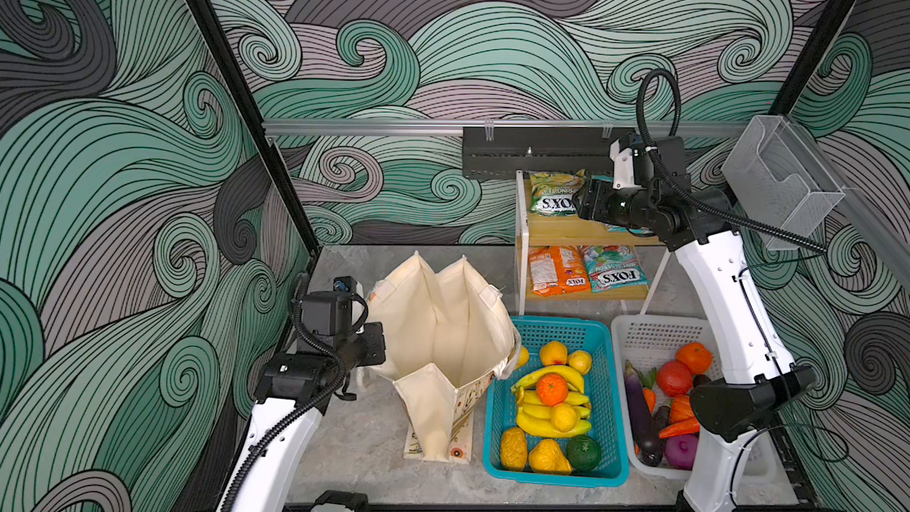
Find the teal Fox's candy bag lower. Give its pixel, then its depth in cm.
(611, 268), 92.8 cm
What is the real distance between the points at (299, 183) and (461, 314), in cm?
57.5
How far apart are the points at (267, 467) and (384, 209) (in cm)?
85.1
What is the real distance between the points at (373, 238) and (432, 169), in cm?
31.6
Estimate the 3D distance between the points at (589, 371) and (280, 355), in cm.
67.0
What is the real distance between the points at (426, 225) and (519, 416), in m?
0.640
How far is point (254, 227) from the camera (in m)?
0.983
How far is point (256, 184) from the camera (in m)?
0.988
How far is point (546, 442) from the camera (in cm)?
80.6
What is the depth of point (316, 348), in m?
0.538
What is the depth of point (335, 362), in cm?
52.0
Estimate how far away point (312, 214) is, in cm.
118.8
